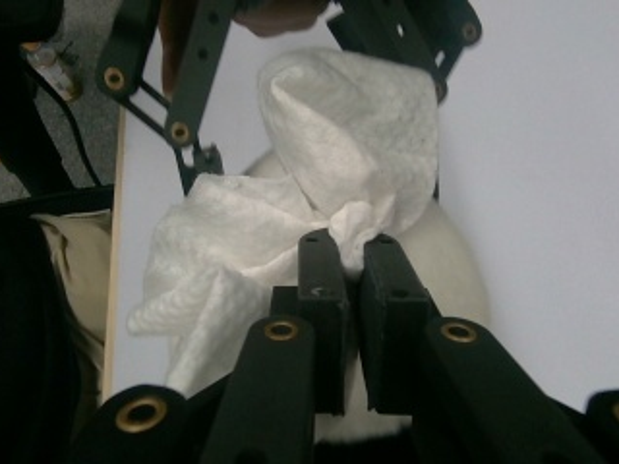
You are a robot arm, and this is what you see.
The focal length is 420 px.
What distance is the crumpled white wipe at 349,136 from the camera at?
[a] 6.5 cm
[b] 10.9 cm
[b]
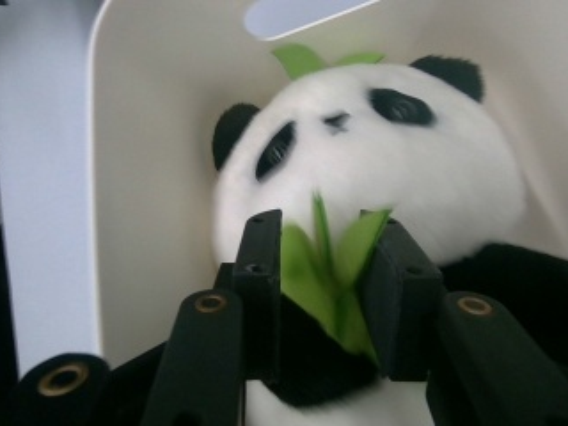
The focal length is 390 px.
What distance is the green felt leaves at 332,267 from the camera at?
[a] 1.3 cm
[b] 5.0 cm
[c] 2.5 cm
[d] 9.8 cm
[d]
